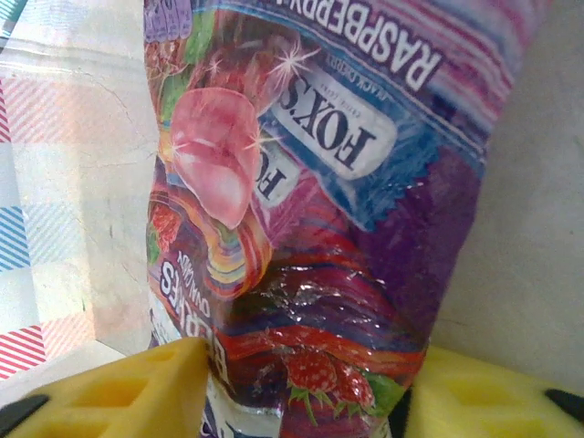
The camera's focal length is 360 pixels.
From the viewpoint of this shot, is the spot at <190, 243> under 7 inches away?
yes
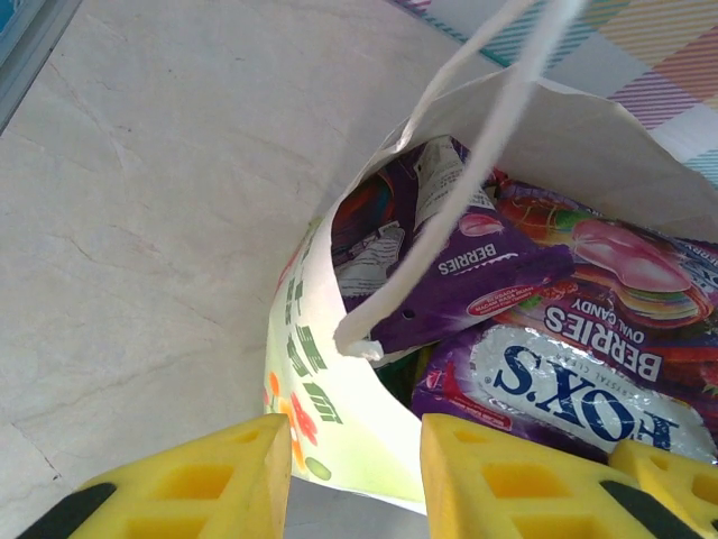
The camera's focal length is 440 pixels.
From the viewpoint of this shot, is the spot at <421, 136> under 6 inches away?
no
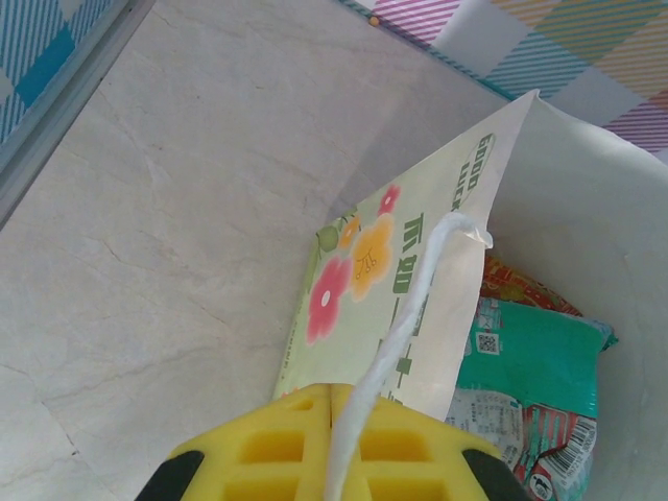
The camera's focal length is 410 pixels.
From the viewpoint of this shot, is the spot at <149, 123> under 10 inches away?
no
